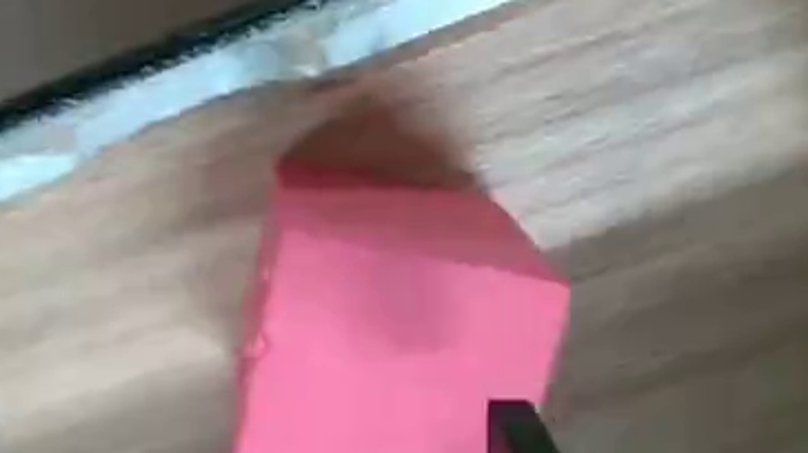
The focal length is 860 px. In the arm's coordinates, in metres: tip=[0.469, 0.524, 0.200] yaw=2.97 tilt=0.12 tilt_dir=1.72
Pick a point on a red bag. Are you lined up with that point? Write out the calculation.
Red bag: pixel (387, 338)
Going straight down, the gripper lands at: (243, 358)
Gap right in the picture: about 0.029 m
Gap up in the picture: about 0.004 m
Picture right, in the arm's axes = (cos(yaw), sin(yaw)) = (cos(2.97), sin(2.97)) = (-0.985, 0.171)
Picture up, in the arm's axes = (-sin(yaw), cos(yaw)) = (-0.171, -0.985)
Move = gap right * picture right + gap up * picture up = 0.029 * (-0.985, 0.171) + 0.004 * (-0.171, -0.985) = (-0.029, 0.001) m
New position = tip + move = (0.469, 0.524) + (-0.029, 0.001) = (0.440, 0.525) m
Distance to move = sqrt((-0.029)^2 + 0.001^2) = 0.029 m
Lined up (within 0.02 m)? 0.029 >= 0.02, so no
